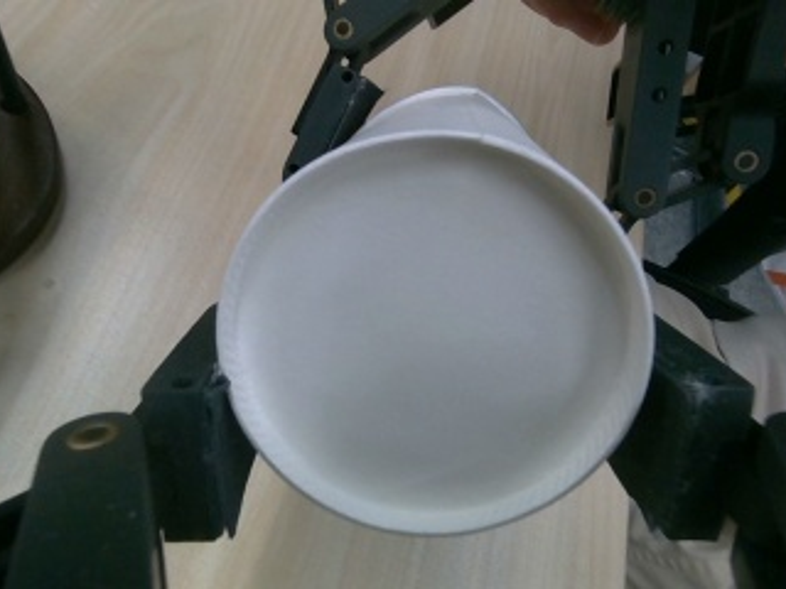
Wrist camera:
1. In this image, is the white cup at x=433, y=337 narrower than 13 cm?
Yep
